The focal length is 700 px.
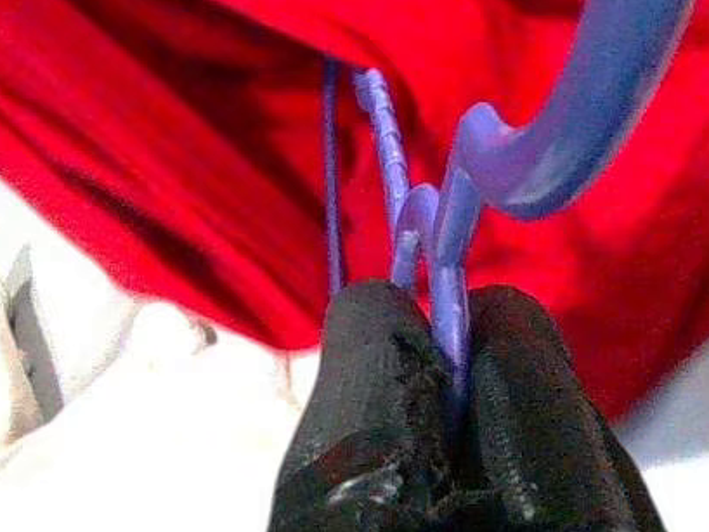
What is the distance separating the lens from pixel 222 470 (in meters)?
0.217

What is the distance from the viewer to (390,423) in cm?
6.4

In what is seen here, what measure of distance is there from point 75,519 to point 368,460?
0.702ft

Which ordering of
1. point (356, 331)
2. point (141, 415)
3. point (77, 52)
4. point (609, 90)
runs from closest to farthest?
point (609, 90), point (356, 331), point (77, 52), point (141, 415)

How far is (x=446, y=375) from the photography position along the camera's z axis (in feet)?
0.243

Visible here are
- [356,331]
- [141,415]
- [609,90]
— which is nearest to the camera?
[609,90]

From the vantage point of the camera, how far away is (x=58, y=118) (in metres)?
0.188

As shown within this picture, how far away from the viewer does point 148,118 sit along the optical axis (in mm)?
190

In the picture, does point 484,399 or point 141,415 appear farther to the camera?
point 141,415

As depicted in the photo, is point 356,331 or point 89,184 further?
point 89,184

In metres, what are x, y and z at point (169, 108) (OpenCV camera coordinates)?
(-0.051, -0.044, 0.193)

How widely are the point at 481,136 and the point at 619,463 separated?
0.034 metres

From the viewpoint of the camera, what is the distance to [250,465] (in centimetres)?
21.3

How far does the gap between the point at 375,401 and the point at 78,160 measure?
0.149 m

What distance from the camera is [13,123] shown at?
189mm

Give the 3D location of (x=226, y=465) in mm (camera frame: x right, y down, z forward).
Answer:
(-39, 61, 217)

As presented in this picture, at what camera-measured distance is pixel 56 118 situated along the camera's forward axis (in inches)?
7.40

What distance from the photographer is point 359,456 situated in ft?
0.203

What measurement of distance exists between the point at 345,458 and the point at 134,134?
149mm

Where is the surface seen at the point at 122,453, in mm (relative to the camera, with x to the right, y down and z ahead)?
(-80, 65, 248)

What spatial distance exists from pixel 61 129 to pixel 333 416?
15.3 centimetres

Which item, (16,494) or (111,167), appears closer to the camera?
(111,167)
